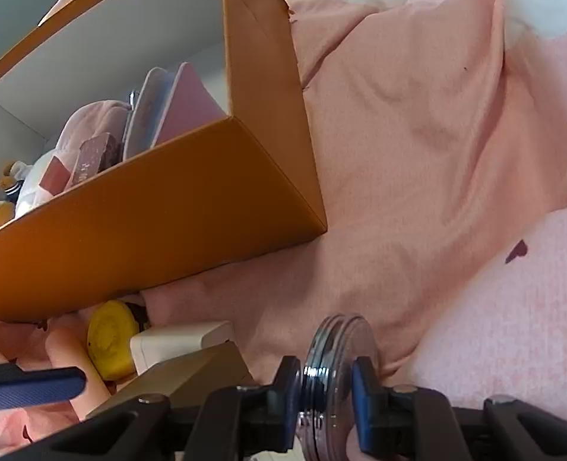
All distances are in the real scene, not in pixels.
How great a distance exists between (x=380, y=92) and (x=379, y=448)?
244 millimetres

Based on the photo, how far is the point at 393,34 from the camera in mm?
299

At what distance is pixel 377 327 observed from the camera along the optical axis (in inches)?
7.85

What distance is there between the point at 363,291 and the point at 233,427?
5.51 inches

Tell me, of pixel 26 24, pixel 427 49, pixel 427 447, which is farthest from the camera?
pixel 26 24

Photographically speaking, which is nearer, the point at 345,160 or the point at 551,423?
the point at 551,423

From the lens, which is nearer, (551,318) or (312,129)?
(551,318)

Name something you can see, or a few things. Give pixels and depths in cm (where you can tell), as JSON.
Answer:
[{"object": "open orange box", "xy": [128, 220], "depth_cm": 22.2}, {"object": "gold box", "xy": [193, 368]}, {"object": "white block", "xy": [181, 338], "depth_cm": 22.5}, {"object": "pink bedsheet", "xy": [455, 130], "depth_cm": 23.3}, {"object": "round metal tin", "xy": [333, 380], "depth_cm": 13.2}]

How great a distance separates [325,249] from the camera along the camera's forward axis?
0.24m

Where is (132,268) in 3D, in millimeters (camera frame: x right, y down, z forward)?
(-95, 22, 270)

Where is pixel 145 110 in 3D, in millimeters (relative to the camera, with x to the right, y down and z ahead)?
(-72, -63, 219)

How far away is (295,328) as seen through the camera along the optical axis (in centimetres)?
22.3

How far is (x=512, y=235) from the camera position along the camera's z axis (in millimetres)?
190

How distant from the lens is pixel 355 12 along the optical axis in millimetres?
334

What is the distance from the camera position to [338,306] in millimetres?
213

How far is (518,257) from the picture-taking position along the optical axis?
5.57 inches

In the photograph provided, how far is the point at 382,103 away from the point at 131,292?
21.3 centimetres

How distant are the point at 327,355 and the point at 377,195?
0.13 meters
